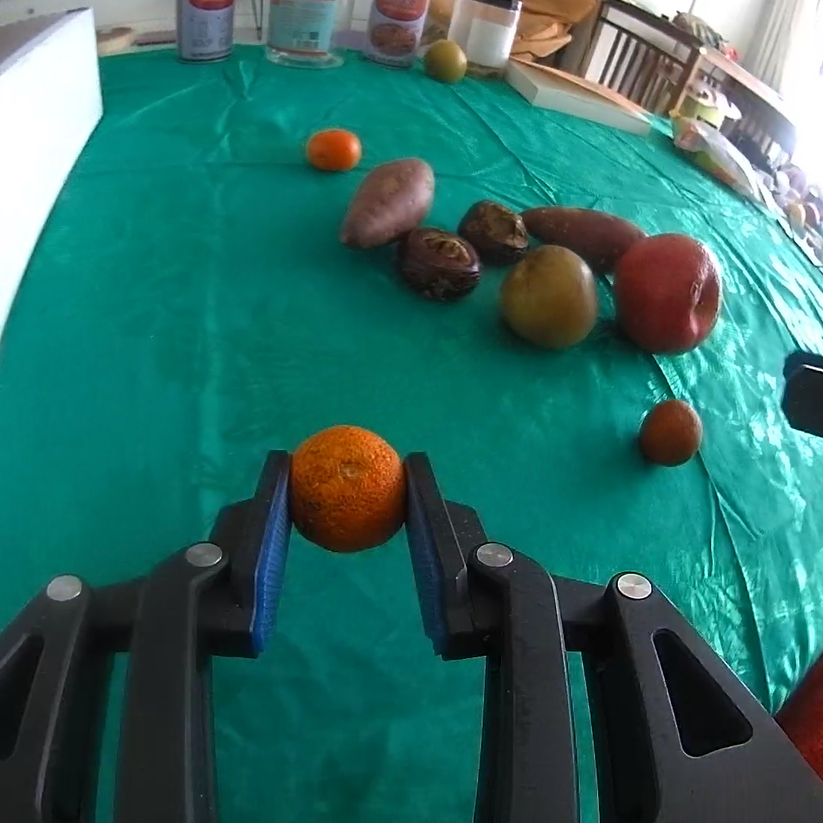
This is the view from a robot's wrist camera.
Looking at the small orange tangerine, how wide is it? 29 mm
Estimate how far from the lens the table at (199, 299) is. 209 mm
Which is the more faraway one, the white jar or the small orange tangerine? The white jar
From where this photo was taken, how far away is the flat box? 470 mm
